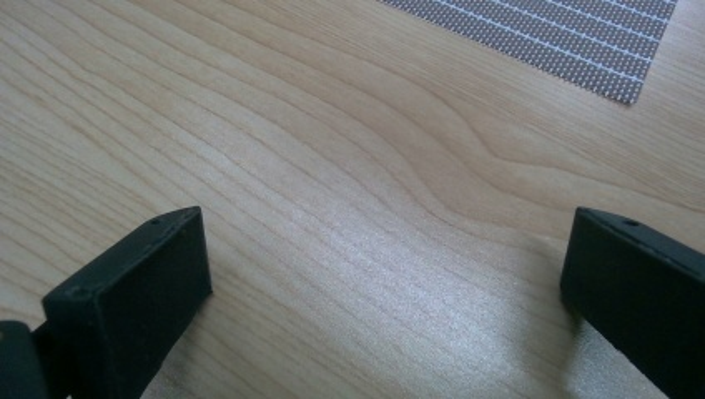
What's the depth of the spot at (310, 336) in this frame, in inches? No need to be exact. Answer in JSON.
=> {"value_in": 4}
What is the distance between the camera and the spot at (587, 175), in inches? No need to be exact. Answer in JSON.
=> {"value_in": 4}
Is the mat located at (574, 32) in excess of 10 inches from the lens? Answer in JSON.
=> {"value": false}
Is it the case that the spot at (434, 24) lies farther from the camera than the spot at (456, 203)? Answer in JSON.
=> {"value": true}
